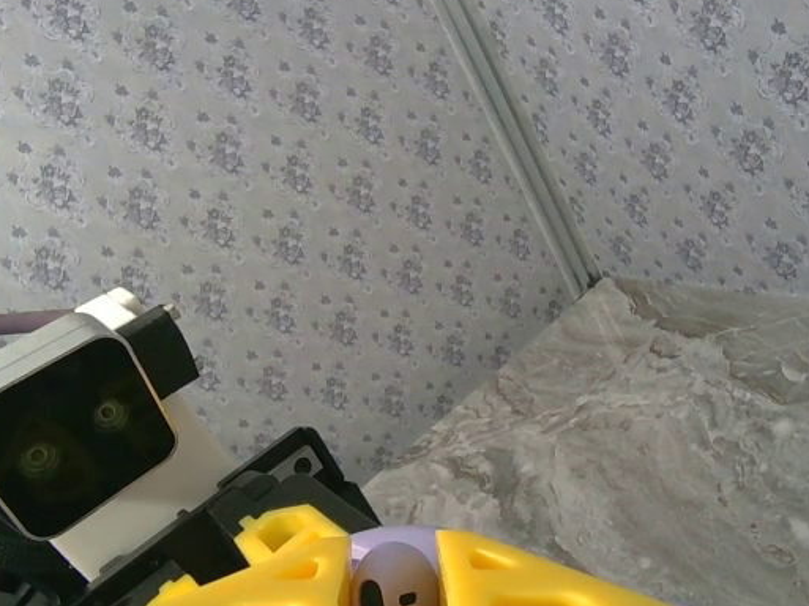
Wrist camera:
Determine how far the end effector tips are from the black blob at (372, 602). 1.5 centimetres
